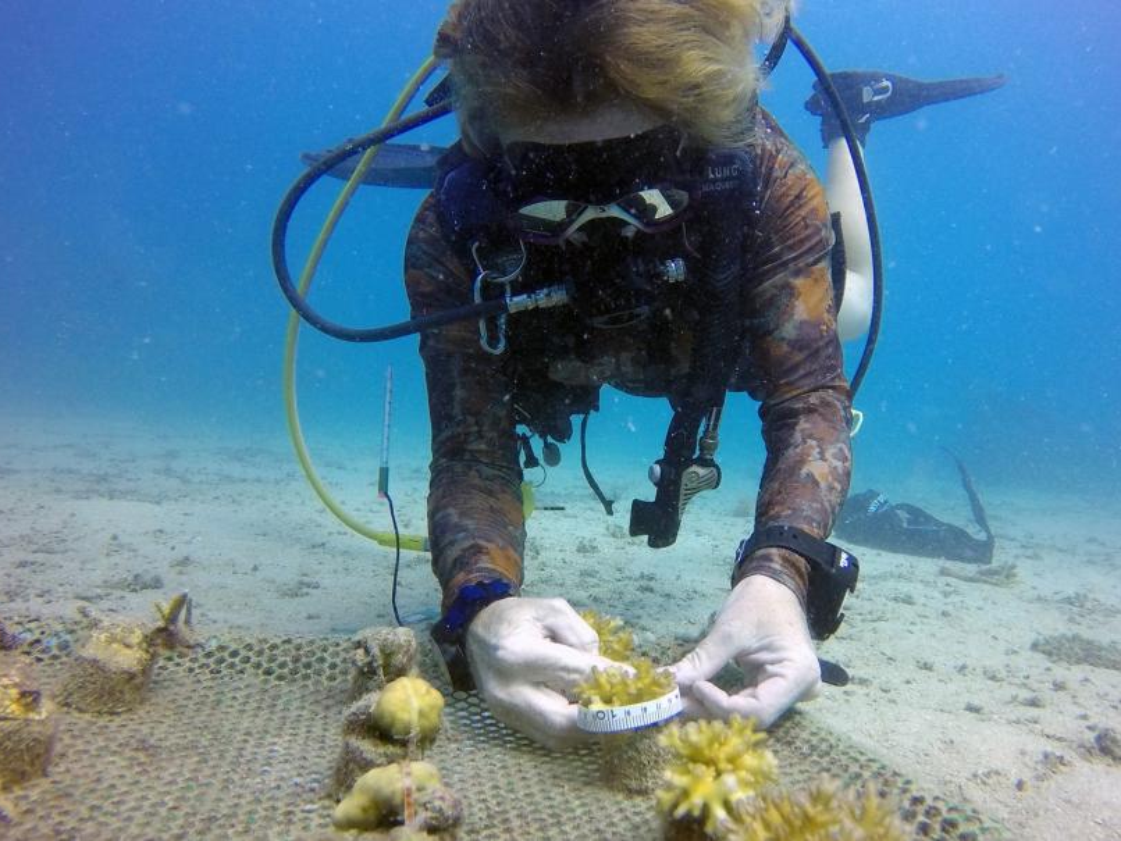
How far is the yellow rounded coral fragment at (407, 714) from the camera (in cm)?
34.4
